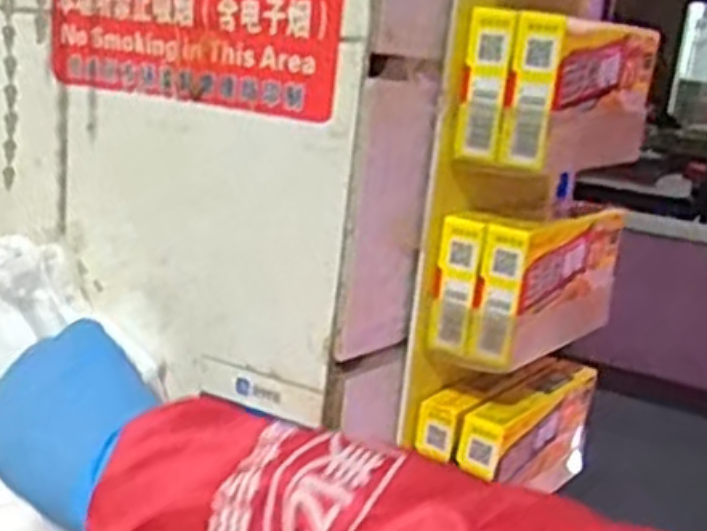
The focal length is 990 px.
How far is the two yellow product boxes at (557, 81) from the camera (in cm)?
54.5
